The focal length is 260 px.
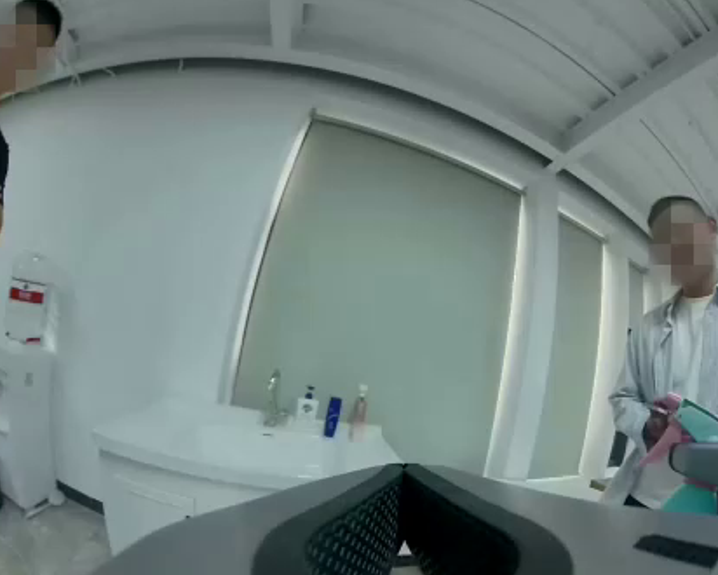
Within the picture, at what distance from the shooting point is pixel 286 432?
101.4 centimetres

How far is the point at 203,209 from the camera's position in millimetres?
1254

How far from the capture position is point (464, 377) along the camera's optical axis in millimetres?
1409

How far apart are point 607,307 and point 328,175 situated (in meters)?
2.448

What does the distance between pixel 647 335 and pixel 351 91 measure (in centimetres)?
194.9

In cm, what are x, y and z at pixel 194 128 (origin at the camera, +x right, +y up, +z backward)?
(-95.8, 93.2, -135.8)

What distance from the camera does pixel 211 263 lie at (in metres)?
1.200

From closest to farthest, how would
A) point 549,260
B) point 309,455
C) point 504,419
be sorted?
point 309,455 → point 504,419 → point 549,260

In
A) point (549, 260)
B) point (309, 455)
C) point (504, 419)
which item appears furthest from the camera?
point (549, 260)

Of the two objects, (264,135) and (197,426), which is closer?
(197,426)

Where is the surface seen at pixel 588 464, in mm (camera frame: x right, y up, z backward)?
(1844, -1401, -1332)

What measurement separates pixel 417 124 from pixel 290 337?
1499mm

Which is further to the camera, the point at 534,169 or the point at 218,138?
the point at 534,169

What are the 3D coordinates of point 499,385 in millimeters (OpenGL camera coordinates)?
(883, -612, -1429)

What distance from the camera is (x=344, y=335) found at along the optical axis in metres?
1.373

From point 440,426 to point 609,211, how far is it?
92.64 inches

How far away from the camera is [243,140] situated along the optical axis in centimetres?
137.0

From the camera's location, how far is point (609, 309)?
166.2cm

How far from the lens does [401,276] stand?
4.896 ft

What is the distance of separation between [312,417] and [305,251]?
848 millimetres

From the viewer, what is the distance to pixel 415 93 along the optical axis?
1.486 metres

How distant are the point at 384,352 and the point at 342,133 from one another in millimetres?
1412

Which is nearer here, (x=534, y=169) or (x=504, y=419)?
(x=504, y=419)
